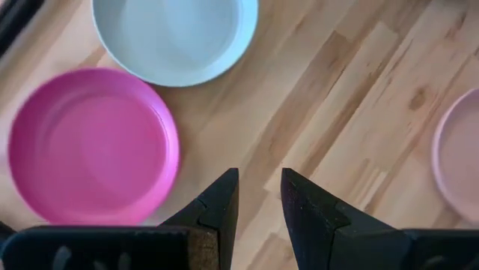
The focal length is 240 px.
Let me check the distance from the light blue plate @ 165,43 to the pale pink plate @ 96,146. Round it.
approximately 0.16 meters
